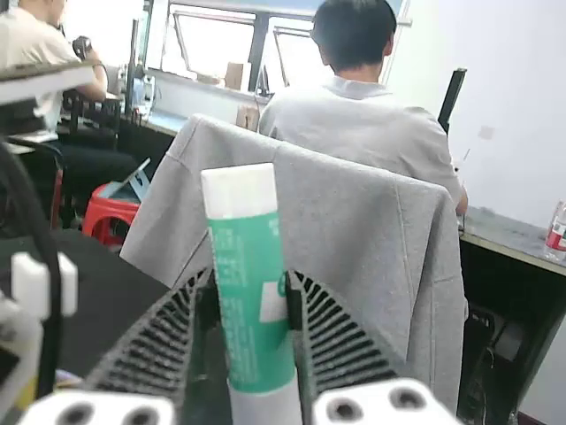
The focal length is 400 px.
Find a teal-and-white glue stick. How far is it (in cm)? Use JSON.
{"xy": [240, 195], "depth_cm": 11.4}
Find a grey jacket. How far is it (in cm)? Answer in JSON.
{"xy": [370, 232], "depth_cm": 49.9}
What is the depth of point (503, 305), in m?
1.278
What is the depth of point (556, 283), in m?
1.191
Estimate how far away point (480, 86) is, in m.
1.737
